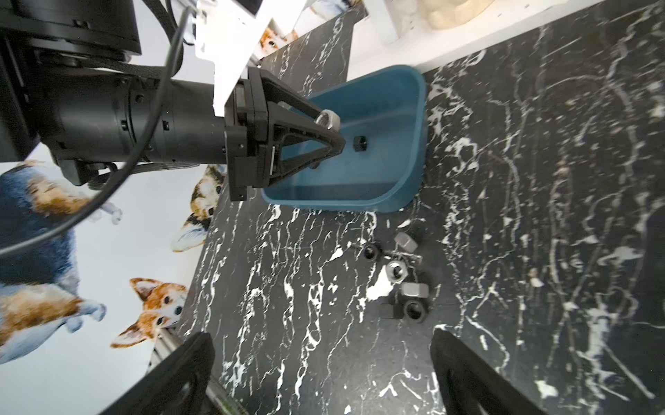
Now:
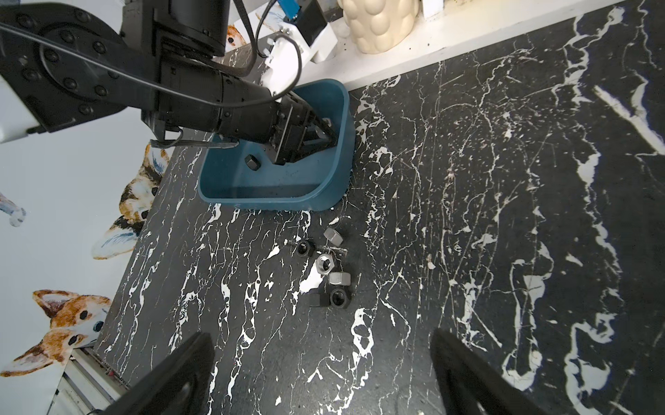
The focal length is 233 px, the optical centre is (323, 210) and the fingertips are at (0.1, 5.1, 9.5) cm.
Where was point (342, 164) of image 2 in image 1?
[418, 161]
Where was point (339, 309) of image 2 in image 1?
[415, 322]
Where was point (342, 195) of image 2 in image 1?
[414, 195]
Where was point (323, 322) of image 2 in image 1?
[395, 334]
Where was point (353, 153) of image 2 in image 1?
[426, 146]
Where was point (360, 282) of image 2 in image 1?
[439, 295]
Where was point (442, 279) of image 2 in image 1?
[553, 300]
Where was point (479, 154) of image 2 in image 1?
[608, 142]
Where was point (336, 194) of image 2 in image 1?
[408, 194]
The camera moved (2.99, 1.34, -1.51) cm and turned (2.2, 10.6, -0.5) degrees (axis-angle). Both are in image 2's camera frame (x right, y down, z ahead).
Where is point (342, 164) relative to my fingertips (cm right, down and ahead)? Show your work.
Match in image 1: (418, 161)
Lens distortion: small
Corrected for the turn = (418, 161) rotated by (-2.2, -10.6, 0.5) degrees = (371, 173)
Disparity in x = 371 - 342 = 29 px
Pixels from centre = 371 - 323 = 48 px
Depth = (focal length × move right - pixels from centre × move ahead) / disparity = (233 × 2.99 - 48 × (-1.51)) / 29 = (696.67 - (-72.48)) / 29 = 769.15 / 29 = 26.5 cm
Right of the camera ≈ 2.2 cm
Down from the camera ≈ -4.9 cm
Offset = (right, down, depth) - fingertips = (2.2, -4.9, 26.5) - (0.1, 5.1, 9.5) = (2.1, -10.0, 17.0) cm
Would the fingertips close on that exact spot? no
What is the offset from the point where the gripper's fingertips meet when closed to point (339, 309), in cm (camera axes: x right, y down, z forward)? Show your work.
Match in image 1: (415, 322)
Lens distortion: small
Corrected for the turn = (415, 322) rotated by (-2.2, -10.6, 0.5) degrees = (368, 328)
Disparity in x = 368 - 339 = 29 px
Pixels from centre = 368 - 323 = 45 px
Depth = (focal length × move right - pixels from centre × move ahead) / disparity = (233 × 2.99 - 45 × (-1.51)) / 29 = (696.67 - (-67.95)) / 29 = 764.62 / 29 = 26.4 cm
Right of the camera ≈ 1.9 cm
Down from the camera ≈ 10.5 cm
Offset = (right, down, depth) - fingertips = (1.9, 10.5, 26.4) - (0.1, 5.1, 9.5) = (1.8, 5.4, 16.9) cm
Would the fingertips close on that exact spot? no
